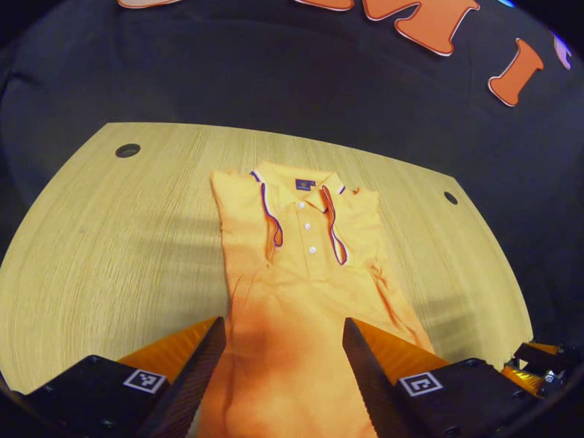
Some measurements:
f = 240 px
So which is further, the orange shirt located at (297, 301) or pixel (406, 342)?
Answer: The orange shirt located at (297, 301)
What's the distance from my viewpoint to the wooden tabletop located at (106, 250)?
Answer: 10.1 inches
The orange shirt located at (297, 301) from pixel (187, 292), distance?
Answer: 5.3 inches
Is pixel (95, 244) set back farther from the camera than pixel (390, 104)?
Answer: No
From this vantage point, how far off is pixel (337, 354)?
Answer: 9.4 inches
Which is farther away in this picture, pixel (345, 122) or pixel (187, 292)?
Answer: Pixel (345, 122)
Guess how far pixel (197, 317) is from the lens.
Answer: 9.4 inches
